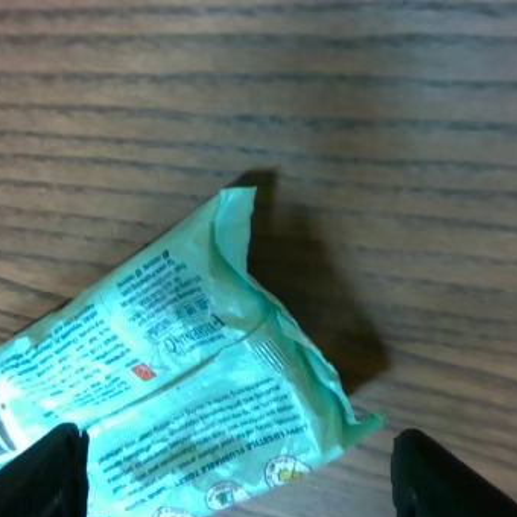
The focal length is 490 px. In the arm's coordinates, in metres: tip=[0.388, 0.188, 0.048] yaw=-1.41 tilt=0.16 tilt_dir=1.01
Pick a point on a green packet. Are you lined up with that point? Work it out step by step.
Green packet: pixel (174, 362)
Where the gripper would land: (266, 376)
Error right in the image: about -0.023 m
Error up in the image: about 0.002 m
Image right, in the arm's axes = (cos(yaw), sin(yaw)) = (cos(-1.41), sin(-1.41)) = (0.160, -0.987)
Image up, in the arm's axes = (-sin(yaw), cos(yaw)) = (0.987, 0.160)
Move = error right * image right + error up * image up = -0.023 * (0.160, -0.987) + 0.002 * (0.987, 0.160) = (-0.002, 0.023) m
Target = tip + move = (0.388, 0.188) + (-0.002, 0.023) = (0.386, 0.211) m
Length of the move = sqrt((-0.002)^2 + 0.023^2) = 0.023 m
Lined up (within 0.02 m)? 0.023 >= 0.02, so no
